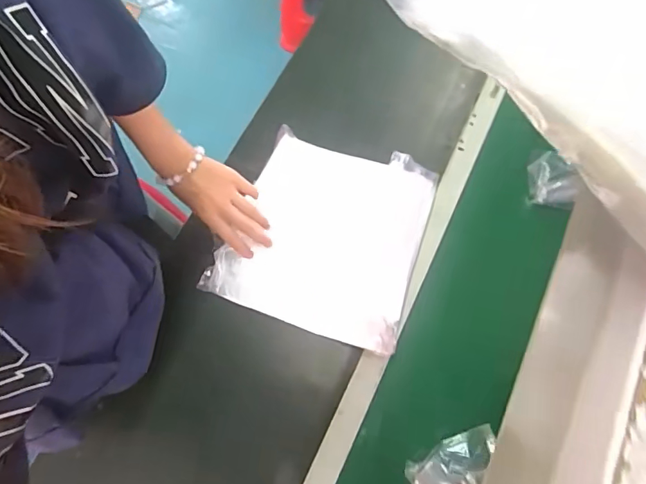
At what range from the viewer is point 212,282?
600 millimetres

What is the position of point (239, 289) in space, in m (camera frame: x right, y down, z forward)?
(-0.111, 0.064, 0.597)

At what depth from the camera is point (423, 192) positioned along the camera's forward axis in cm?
61.2

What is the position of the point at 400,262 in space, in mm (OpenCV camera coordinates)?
(102, 28, 593)

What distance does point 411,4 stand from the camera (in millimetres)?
103

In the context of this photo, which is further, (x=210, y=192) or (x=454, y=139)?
(x=454, y=139)

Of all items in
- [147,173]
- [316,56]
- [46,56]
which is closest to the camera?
[46,56]

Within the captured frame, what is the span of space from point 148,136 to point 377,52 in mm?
478

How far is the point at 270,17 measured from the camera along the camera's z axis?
5.267 feet

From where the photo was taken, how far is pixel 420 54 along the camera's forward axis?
2.489ft

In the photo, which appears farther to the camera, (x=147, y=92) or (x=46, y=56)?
(x=147, y=92)

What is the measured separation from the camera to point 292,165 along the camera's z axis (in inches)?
25.85

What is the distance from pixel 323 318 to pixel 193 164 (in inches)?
9.82

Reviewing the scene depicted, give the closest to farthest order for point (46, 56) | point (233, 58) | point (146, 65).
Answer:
point (46, 56), point (146, 65), point (233, 58)

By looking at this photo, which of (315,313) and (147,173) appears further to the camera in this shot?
(315,313)

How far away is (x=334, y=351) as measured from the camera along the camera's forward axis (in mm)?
564

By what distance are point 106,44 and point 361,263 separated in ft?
1.298

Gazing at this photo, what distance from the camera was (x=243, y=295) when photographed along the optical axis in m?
0.595

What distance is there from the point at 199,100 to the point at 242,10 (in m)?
0.407

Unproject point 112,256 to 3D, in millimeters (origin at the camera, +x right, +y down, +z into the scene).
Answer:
(-197, 14, 418)

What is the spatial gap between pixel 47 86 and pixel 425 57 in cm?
63.6

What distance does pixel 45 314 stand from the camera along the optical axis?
0.319 m

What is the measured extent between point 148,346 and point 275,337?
154mm
